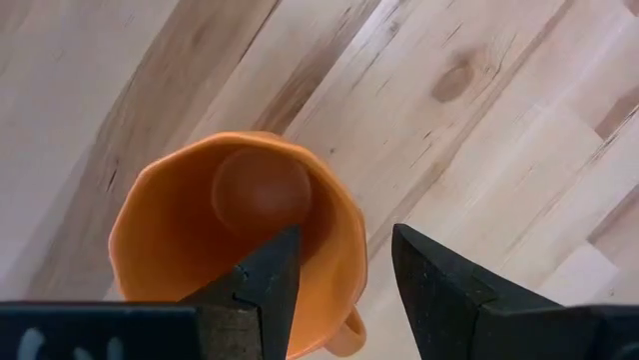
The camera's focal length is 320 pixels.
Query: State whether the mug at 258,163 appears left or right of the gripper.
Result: Left.
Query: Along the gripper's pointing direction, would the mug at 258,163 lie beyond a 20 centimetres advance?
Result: no
